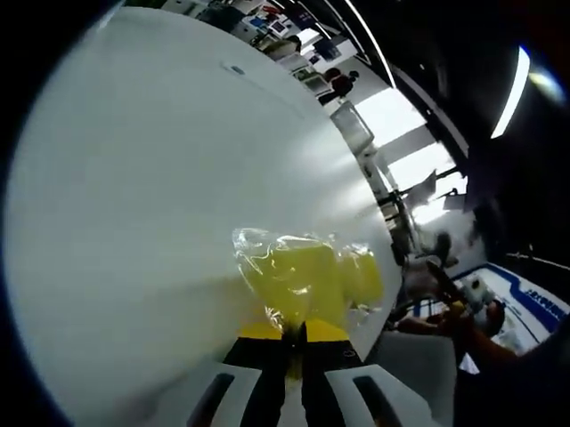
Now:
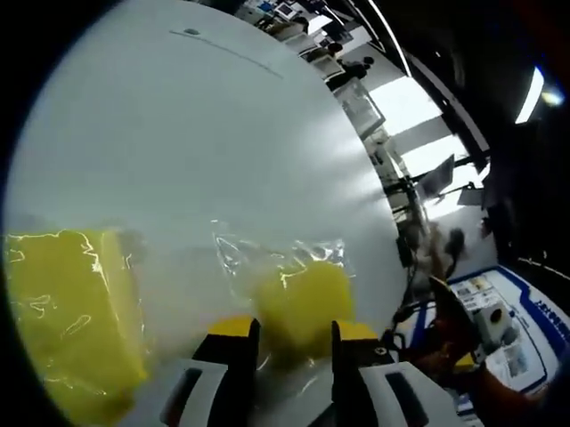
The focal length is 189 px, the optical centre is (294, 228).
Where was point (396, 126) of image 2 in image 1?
[383, 138]
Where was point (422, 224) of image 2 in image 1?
[411, 231]
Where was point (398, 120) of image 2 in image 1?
[385, 131]
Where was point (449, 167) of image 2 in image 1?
[432, 181]
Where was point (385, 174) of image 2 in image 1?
[376, 190]
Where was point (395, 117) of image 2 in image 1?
[382, 128]
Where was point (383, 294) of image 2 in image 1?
[387, 282]
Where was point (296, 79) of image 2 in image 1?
[313, 117]
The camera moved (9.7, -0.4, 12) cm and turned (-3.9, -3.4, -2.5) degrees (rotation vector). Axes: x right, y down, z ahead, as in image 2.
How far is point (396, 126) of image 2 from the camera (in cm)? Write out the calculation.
In image 1: (383, 138)
Lens distortion: too large to triangulate
Depth ≈ 299.8 cm
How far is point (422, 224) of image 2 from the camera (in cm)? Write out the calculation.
In image 1: (411, 231)
Lens distortion: too large to triangulate
Depth ≈ 57.4 cm
